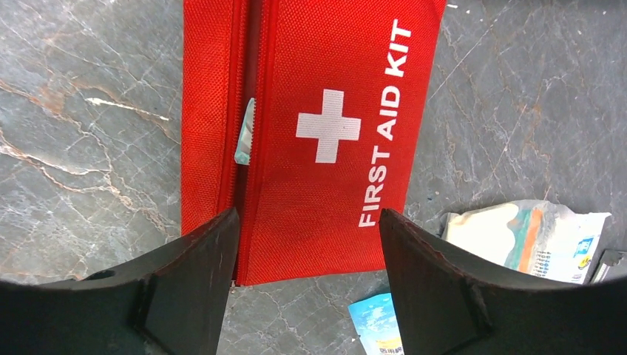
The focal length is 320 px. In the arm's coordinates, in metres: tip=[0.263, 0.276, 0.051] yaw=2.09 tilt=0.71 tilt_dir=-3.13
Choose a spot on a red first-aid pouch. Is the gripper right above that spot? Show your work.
Red first-aid pouch: at (330, 58)
Where the gripper would land: (295, 201)
Gap right in the picture ≈ 0.017 m
Gap up in the picture ≈ 0.071 m
Picture right, in the arm's axes = (cos(yaw), sin(yaw)) = (cos(2.09), sin(2.09)) = (-0.496, 0.868)
Picture up, in the arm's axes = (-sin(yaw), cos(yaw)) = (-0.868, -0.496)
Move = gap right × picture right + gap up × picture up = 0.017 × (-0.496, 0.868) + 0.071 × (-0.868, -0.496) = (-0.070, -0.020) m
New position = tip + move = (0.263, 0.276) + (-0.070, -0.020) = (0.193, 0.256) m
Distance to move = √((-0.070)² + (-0.020)²) = 0.073 m
Lined up (within 0.02 m)? 0.073 ≥ 0.02, so no
